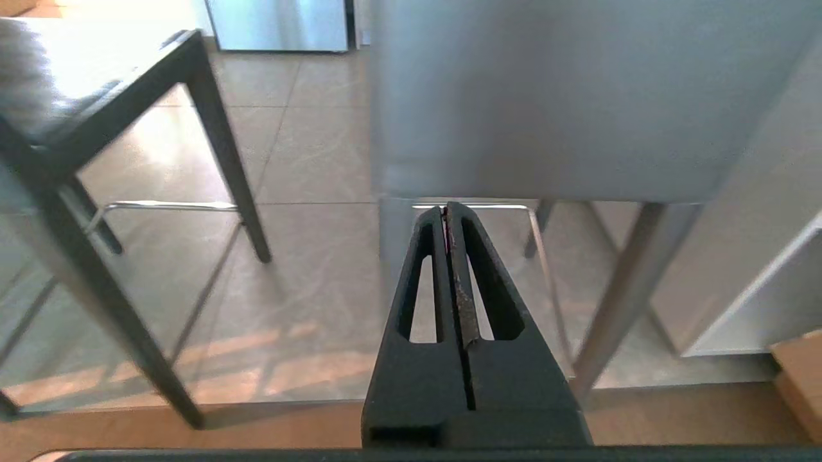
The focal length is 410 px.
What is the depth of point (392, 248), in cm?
50.3
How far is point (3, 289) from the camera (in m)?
0.989
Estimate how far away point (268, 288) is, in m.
1.040
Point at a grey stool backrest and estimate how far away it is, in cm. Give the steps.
Location: (583, 100)
Edges: (372, 101), (772, 101)
Span in pixels = 772 - 372 = 400 px
Actual span: about 37.3 cm
Depth = focal length * actual span / span in pixels = 410 * 37.3 / 400 = 38.2 cm
